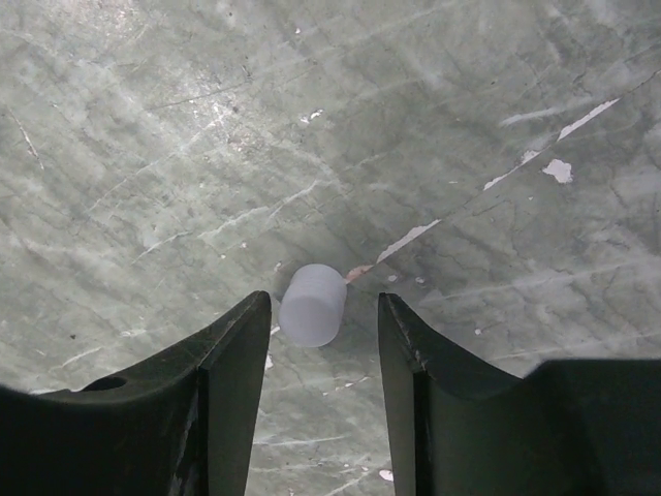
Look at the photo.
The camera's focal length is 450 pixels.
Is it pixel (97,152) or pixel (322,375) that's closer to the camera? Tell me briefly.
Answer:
Should be pixel (97,152).
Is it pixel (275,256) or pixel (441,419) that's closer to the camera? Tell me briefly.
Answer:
Should be pixel (441,419).
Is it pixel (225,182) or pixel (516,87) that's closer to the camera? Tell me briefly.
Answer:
Should be pixel (516,87).
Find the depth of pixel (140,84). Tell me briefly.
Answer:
0.136m.
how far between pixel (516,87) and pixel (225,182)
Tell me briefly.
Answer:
About 0.092m, straight-line.
